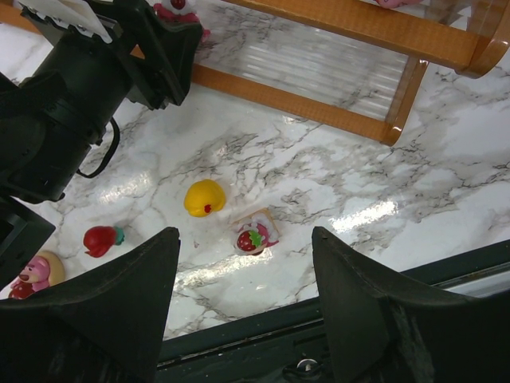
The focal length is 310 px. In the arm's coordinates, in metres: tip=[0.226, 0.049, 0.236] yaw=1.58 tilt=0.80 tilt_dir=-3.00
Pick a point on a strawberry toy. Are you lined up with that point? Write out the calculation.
Strawberry toy: pixel (255, 234)
Where the gripper would land if lowered vertically: (278, 193)
Error right in the image ≈ -0.018 m
Error up in the image ≈ -0.036 m
Image right, in the arm's axes = (cos(yaw), sin(yaw)) = (cos(1.58), sin(1.58)) = (-0.009, 1.000)
Image up, in the arm's axes = (-sin(yaw), cos(yaw)) = (-1.000, -0.009)
Move = error right · image right + error up · image up = -0.018 · (-0.009, 1.000) + (-0.036) · (-1.000, -0.009) = (0.036, -0.018) m
Goal = tip + move = (0.226, 0.049) + (0.036, -0.018) = (0.262, 0.031) m
Distance to move = √(0.036² + (-0.018)²) = 0.040 m
Lined up (within 0.02 m)? 0.040 ≥ 0.02, so no
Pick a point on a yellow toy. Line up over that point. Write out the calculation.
Yellow toy: pixel (204, 198)
Where the gripper would land if lowered vertically: (278, 193)
Error right in the image ≈ -0.074 m
Error up in the image ≈ 0.000 m
Image right, in the arm's axes = (cos(yaw), sin(yaw)) = (cos(1.58), sin(1.58)) = (-0.009, 1.000)
Image up, in the arm's axes = (-sin(yaw), cos(yaw)) = (-1.000, -0.009)
Move = error right · image right + error up · image up = -0.074 · (-0.009, 1.000) + 0.000 · (-1.000, -0.009) = (0.001, -0.074) m
Goal = tip + move = (0.226, 0.049) + (0.001, -0.074) = (0.227, -0.025) m
Distance to move = √(0.001² + (-0.074)²) = 0.074 m
Lined up already (within 0.02 m)? 0.074 ≥ 0.02, so no
